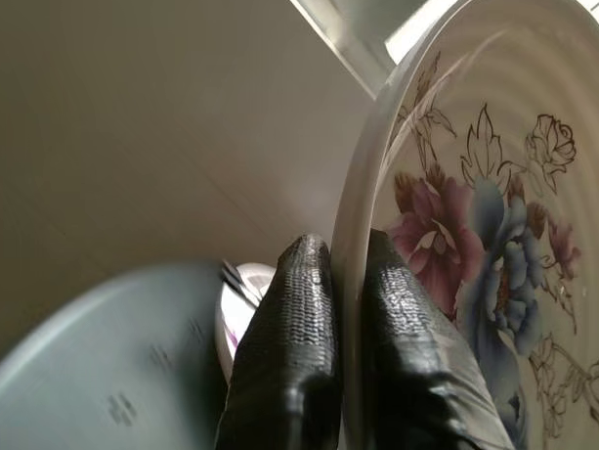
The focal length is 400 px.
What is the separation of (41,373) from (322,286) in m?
0.228

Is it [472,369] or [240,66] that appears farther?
[240,66]

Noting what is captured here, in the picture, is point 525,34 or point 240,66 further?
point 240,66

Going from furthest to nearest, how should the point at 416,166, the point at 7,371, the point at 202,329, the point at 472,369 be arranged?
the point at 202,329 > the point at 7,371 > the point at 416,166 > the point at 472,369

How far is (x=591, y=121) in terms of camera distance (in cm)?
16.3

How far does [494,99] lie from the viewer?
146mm

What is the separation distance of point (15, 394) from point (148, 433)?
80 mm

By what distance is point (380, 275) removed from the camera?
0.232ft

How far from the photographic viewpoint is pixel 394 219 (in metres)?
0.129

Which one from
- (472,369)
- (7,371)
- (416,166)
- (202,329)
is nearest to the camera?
(472,369)

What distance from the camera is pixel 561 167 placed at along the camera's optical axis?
169 millimetres

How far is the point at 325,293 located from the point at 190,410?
264mm

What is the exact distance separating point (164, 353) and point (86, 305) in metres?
0.068

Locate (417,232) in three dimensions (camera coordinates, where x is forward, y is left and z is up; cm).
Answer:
(13.3, -4.0, -0.2)

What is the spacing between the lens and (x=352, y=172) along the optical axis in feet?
0.270

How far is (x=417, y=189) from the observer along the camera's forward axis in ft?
0.438

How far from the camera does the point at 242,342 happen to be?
0.215 feet

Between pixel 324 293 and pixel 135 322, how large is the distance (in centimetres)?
27.5

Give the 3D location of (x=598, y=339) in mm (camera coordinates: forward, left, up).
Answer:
(173, -132, -51)

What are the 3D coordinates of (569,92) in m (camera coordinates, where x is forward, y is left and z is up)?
(0.155, -0.108, 0.053)

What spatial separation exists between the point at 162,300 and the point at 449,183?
0.909ft

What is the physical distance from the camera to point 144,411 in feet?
0.845

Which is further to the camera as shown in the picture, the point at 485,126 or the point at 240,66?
the point at 240,66
